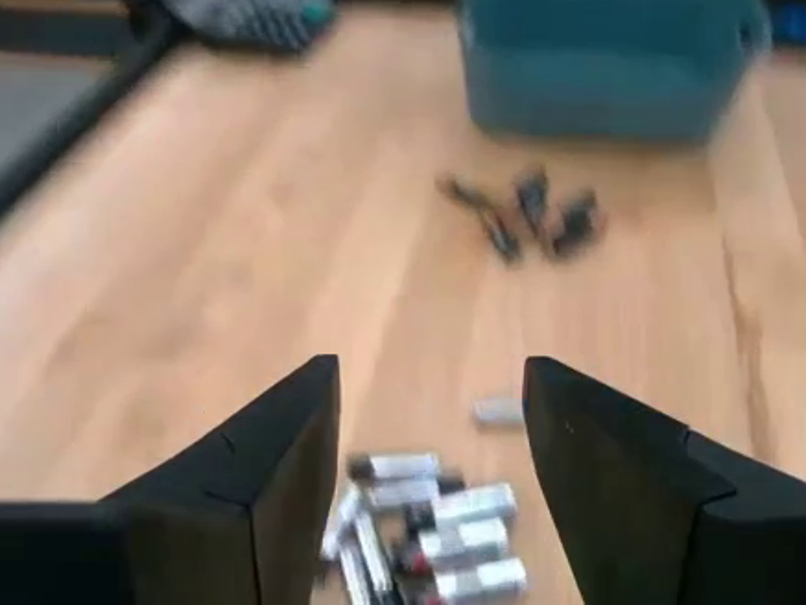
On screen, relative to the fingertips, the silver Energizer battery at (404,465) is lower.
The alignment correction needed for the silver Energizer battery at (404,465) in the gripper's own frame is 0cm to the left and 12cm down.
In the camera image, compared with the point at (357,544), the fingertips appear higher.
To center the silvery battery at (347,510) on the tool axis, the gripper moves 3cm to the left and 13cm down.
